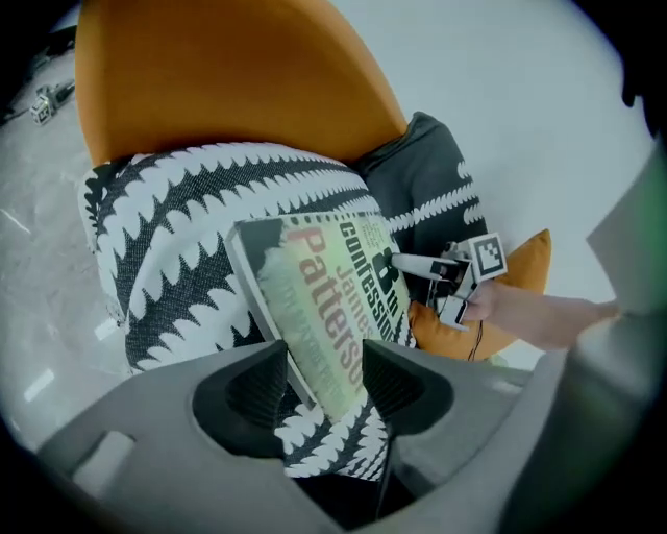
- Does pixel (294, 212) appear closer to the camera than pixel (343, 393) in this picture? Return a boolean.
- False
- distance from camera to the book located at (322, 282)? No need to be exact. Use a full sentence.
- The distance from the camera to the book located at (322, 282) is 129 millimetres.
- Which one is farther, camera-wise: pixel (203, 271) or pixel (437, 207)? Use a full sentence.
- Comparing how far pixel (203, 271) and pixel (437, 207) are from the camera, the farther is pixel (437, 207).
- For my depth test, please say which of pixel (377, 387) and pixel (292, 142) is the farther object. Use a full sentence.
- Between pixel (292, 142) and pixel (377, 387), the one that lies farther from the camera is pixel (292, 142).
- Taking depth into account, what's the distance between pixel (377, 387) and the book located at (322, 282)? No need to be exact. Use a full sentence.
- In the real scene, pixel (377, 387) and the book located at (322, 282) are separated by 86 millimetres, point to point.
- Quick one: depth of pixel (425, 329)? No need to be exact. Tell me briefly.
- The camera is separated from pixel (425, 329) by 358 millimetres.
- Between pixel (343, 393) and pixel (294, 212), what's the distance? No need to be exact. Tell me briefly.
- From pixel (343, 393) to pixel (294, 212) it is 186 millimetres.
